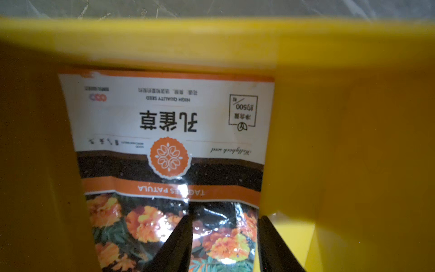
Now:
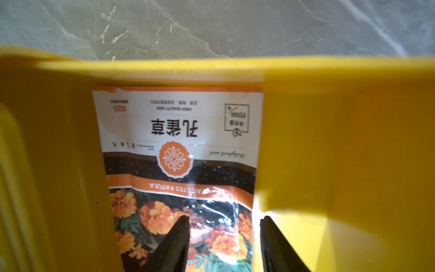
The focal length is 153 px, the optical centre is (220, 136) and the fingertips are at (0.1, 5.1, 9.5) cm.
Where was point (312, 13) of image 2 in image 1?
[307, 4]
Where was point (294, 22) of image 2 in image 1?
[289, 13]
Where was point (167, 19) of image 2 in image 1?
[153, 2]
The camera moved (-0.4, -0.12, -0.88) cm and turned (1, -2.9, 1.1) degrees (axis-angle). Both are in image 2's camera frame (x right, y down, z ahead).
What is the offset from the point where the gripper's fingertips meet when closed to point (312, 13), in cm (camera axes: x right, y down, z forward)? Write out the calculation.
In image 1: (307, 4)
Lens distortion: small
With the camera's turn undone = (307, 4) rotated by (-1, 2.9, -1.1) degrees = (314, 3)
Shift in y = 3 − 13 = -10 px
Pixels from centre = 3 − 136 = -133 px
Depth = (focal length × move down − pixels from centre × move ahead) / shift = (153 × (-0.12) − (-133) × (-0.88)) / (-10) = (-18.36 − 117.04) / (-10) = -135.4 / (-10) = 13.5 cm
Right of the camera ≈ 8.1 cm
Down from the camera ≈ -10.1 cm
From the fingertips = (right, down, depth) − fingertips = (8.1, -10.1, 13.5) − (0.1, 5.1, 9.5) = (8.0, -15.2, 4.0) cm
Between the fingers? no
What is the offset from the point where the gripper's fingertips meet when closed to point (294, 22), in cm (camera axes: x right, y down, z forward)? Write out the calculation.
In image 1: (289, 13)
Lens distortion: small
With the camera's turn undone = (289, 13) rotated by (-1, 2.9, -1.1) degrees = (295, 13)
Shift in y = 13 − 22 = -9 px, too small to triangulate
Estimated depth ≈ 14.0 cm
Right of the camera ≈ 6.8 cm
Down from the camera ≈ -9.7 cm
From the fingertips = (right, down, depth) − fingertips = (6.8, -9.7, 14.0) − (0.1, 5.1, 9.5) = (6.7, -14.8, 4.5) cm
Between the fingers? no
